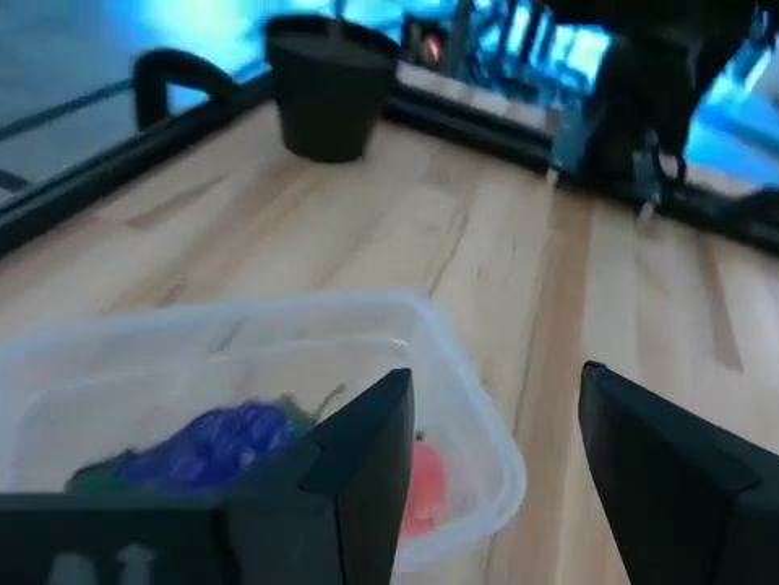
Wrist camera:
[request] Aligning with the potted green plant seen at column 330, row 56. Lateral correction? Vertical correction?
A) right: 108 millimetres; down: 96 millimetres B) left: 108 millimetres; up: 96 millimetres C) left: 108 millimetres; down: 96 millimetres D) right: 108 millimetres; up: 96 millimetres
[reply] B) left: 108 millimetres; up: 96 millimetres
[request] Along the gripper's pointing direction, how far is the fingertip plane from the potted green plant seen at column 330, row 56?
A) 238 millimetres B) 383 millimetres
[reply] B) 383 millimetres
